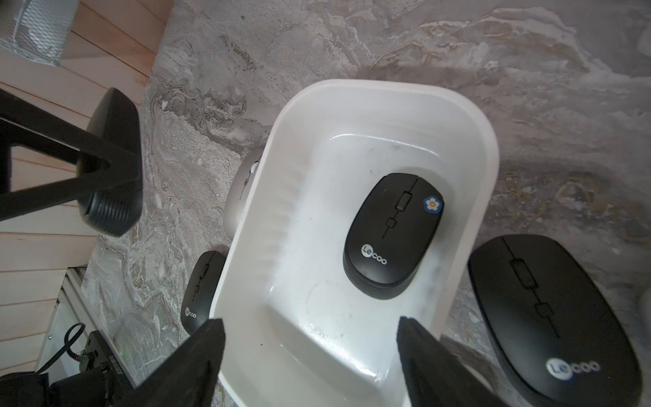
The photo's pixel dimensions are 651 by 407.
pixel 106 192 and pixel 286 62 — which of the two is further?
pixel 286 62

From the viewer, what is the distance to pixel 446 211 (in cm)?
18.4

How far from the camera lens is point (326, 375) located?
0.638 feet

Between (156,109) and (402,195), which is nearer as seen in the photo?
(402,195)

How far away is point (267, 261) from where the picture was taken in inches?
9.32

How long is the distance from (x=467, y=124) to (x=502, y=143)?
0.211 ft

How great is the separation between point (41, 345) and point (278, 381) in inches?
26.60

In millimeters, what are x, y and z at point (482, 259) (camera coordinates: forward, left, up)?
(155, -116, -38)

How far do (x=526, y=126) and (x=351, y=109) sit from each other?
13.1cm

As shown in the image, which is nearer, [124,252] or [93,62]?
[124,252]

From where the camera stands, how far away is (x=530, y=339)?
13.0 cm

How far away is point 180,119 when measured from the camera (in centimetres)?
40.1

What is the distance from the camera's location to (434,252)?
0.183 metres

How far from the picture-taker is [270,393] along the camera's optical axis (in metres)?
0.182

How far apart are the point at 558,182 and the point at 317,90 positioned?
0.603 ft

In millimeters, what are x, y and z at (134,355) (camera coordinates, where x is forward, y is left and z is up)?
(353, 275, -225)

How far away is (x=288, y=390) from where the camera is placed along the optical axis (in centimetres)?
18.8
